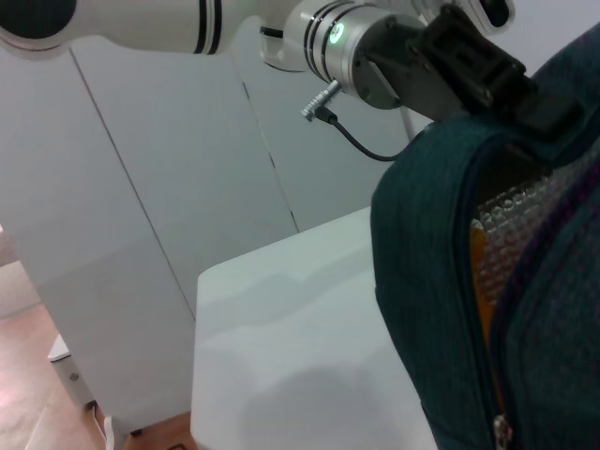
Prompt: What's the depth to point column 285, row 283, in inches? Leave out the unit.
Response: 26.3

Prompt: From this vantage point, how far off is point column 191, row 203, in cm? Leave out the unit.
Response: 155.2

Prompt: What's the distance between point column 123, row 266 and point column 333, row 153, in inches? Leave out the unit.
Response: 26.2

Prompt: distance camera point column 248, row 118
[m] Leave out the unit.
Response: 1.495

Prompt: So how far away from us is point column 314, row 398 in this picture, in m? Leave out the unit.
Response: 0.458

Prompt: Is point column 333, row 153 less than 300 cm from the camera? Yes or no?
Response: yes

